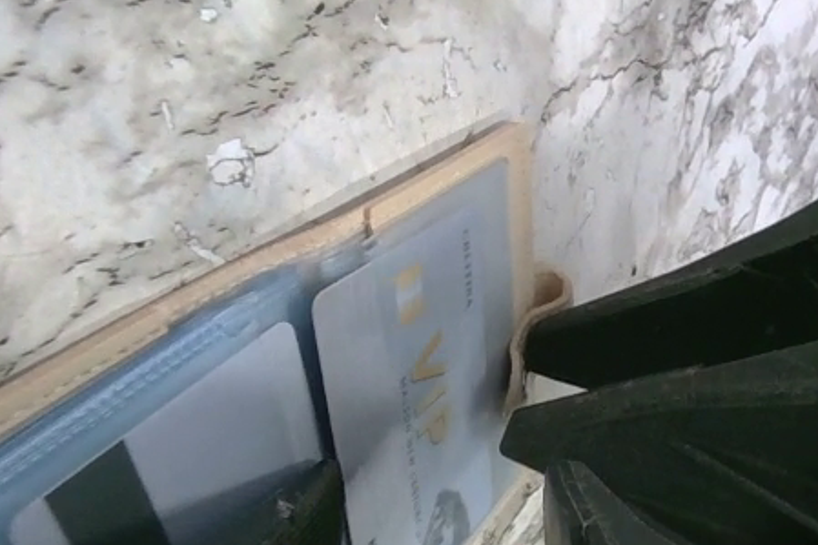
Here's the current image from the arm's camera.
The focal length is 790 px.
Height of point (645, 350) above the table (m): 0.035
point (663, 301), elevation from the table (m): 0.039
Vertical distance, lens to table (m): 0.103
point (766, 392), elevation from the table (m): 0.073
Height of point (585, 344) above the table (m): 0.021
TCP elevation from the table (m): 0.027
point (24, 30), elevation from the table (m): 0.000
